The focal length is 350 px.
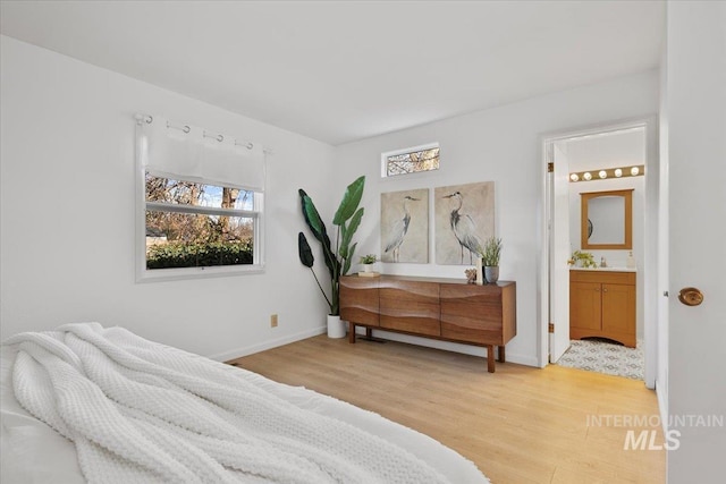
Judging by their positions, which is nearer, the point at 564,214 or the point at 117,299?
the point at 117,299

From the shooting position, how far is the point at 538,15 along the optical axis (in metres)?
2.06

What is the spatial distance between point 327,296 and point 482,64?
123 inches

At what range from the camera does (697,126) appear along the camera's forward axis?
129 cm

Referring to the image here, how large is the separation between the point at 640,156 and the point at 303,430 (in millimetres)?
5077

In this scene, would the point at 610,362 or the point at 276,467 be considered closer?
the point at 276,467

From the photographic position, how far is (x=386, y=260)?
13.7 ft

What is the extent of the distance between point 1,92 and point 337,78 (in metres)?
2.17

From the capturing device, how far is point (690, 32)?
4.27 feet

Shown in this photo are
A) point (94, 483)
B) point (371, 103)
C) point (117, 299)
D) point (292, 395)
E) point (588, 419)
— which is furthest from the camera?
point (371, 103)

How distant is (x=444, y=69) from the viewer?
267 cm

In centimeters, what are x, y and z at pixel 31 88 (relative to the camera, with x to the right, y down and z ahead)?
(-217, -100, 229)

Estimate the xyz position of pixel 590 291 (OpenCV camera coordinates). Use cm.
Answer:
(264, 58, 407)

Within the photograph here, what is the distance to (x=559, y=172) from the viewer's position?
137 inches

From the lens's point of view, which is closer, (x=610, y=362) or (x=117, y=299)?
(x=117, y=299)

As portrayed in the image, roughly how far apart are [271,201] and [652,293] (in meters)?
3.52

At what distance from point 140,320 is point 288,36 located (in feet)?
7.85

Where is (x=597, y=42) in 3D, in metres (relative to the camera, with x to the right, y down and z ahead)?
(1.56, -1.33, 2.33)

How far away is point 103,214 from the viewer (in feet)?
8.52

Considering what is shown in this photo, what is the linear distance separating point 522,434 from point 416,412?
64cm

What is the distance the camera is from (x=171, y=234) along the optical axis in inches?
120

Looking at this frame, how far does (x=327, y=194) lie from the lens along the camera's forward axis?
458cm

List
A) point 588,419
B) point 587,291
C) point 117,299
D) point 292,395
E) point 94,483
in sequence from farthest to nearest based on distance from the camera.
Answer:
point 587,291 > point 117,299 > point 588,419 > point 292,395 > point 94,483
